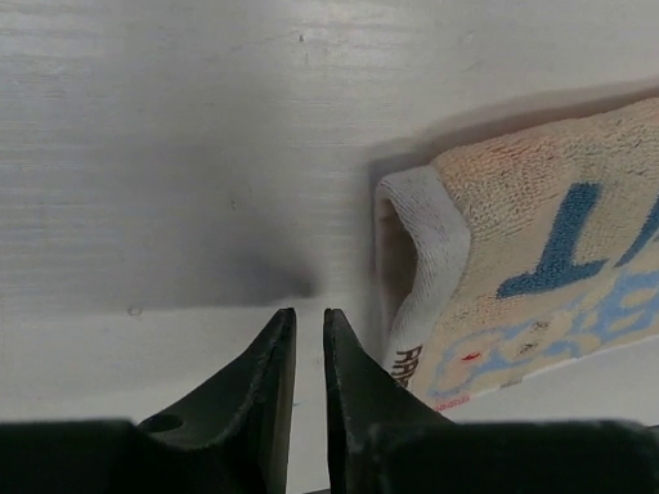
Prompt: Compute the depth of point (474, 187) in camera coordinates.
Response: 12.3 cm

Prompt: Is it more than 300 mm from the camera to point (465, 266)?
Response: no

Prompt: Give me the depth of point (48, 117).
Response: 10.3 cm

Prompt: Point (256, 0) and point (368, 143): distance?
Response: 4.4 cm

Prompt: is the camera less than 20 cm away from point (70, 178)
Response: yes

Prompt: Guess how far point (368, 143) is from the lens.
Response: 12.5 cm

